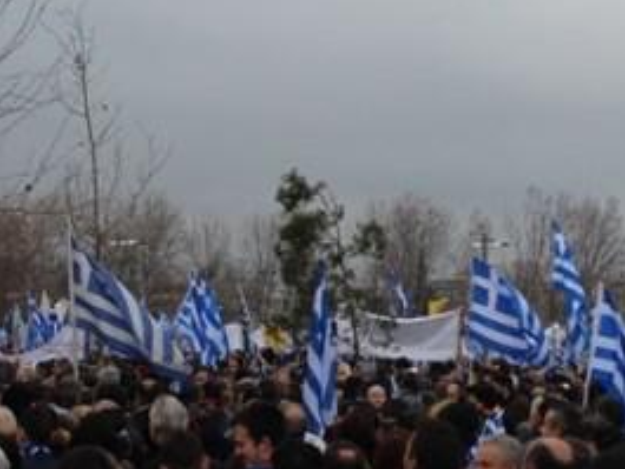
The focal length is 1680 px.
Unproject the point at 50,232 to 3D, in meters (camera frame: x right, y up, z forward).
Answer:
(-10.89, 0.10, 70.88)

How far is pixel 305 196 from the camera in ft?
140

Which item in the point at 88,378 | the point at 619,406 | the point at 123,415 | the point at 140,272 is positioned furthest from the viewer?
the point at 140,272

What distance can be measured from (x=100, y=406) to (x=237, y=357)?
2691 centimetres

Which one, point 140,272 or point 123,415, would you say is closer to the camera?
point 123,415

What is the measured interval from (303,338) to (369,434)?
111 ft

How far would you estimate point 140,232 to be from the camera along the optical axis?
2416 inches

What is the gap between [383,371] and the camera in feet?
107

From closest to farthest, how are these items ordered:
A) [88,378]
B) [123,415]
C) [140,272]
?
1. [123,415]
2. [88,378]
3. [140,272]

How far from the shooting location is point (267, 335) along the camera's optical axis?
45947mm

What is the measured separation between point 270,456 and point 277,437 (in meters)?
0.12

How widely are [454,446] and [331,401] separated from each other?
7.26 m

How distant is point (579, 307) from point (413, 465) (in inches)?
748

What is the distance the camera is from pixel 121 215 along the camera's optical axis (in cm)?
3637

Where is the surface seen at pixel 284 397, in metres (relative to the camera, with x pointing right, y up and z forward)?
(-0.29, -1.70, 17.61)

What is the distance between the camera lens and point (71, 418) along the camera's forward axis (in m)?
13.1

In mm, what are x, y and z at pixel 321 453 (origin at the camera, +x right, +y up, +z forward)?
(52, -1186, 9105)

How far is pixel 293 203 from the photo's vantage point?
42.5m

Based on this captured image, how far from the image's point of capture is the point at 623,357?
17.2 metres

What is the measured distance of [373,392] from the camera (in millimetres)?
18538

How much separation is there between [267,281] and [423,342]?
1524 inches

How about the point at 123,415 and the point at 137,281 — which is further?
the point at 137,281
